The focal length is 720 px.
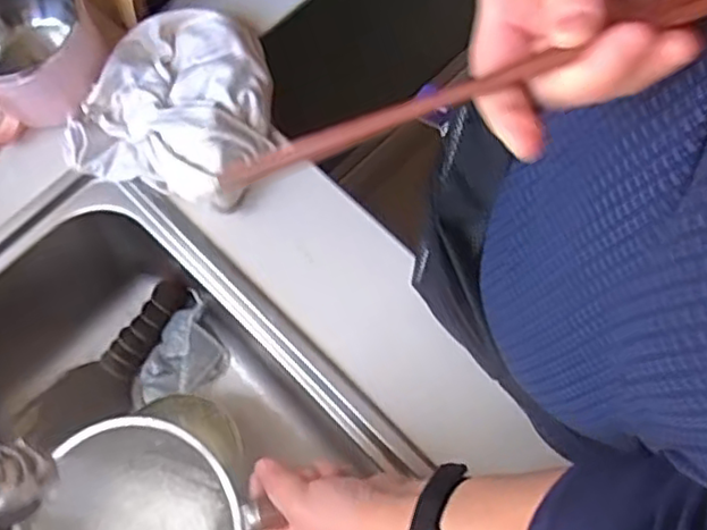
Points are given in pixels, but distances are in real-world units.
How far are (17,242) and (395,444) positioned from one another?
410 millimetres

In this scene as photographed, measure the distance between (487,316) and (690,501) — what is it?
8.42 inches

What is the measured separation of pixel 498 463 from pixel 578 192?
0.303m

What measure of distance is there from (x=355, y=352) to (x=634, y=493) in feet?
1.057

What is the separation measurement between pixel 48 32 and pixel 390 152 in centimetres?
71.2

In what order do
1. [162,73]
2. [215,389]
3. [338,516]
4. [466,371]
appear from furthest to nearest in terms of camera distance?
[215,389]
[162,73]
[466,371]
[338,516]

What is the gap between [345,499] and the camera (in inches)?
19.35

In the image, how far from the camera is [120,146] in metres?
0.705

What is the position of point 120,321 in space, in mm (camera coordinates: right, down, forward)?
(-268, 65, 831)

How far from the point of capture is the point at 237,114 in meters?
0.690

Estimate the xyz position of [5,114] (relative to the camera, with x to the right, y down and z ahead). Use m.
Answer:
(-0.342, -0.148, 0.710)

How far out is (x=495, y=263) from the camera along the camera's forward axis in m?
0.496

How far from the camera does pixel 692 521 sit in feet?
1.025

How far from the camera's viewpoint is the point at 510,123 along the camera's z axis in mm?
290

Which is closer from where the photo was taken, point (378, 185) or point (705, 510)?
point (705, 510)

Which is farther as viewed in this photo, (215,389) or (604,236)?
(215,389)

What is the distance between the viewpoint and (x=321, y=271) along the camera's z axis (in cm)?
65.1

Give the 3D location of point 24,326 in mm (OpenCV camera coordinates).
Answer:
(-365, 68, 803)

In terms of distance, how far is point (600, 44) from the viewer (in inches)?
10.51

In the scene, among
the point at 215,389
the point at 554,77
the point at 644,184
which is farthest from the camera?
the point at 215,389

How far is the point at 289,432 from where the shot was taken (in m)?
0.817

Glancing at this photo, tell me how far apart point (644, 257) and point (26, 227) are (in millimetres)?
581

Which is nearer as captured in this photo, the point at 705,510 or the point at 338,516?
the point at 705,510
